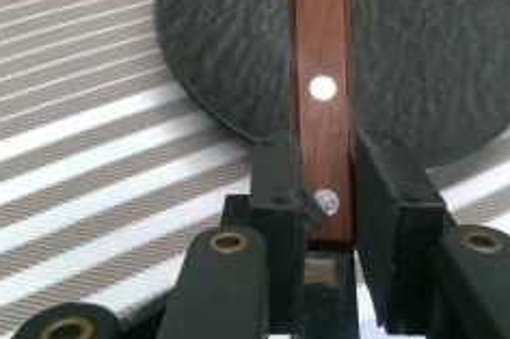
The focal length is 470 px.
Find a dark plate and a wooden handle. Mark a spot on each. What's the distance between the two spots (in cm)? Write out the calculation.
Dark plate: pixel (426, 24), depth ~ 26.7 cm
Wooden handle: pixel (318, 46), depth ~ 10.3 cm
Gap in the image plane ~ 9.3 cm
Depth gap = 26.7 - 10.3 = 16.4 cm
Distance = sqrt(gap in the image plane**2 + depth gap**2) = sqrt(9.3**2 + 16.4**2) = 18.9 cm
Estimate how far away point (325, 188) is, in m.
0.099
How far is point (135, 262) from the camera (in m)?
0.200
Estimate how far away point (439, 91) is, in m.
0.241
